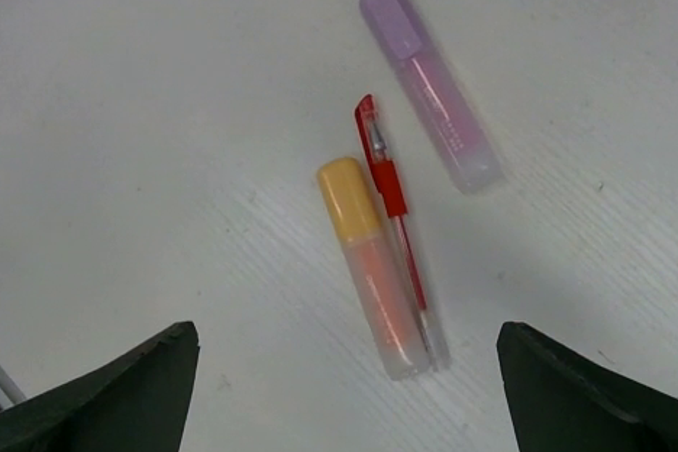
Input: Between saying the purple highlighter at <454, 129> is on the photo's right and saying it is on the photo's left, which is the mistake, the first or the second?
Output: the second
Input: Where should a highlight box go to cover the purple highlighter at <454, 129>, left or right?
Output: right
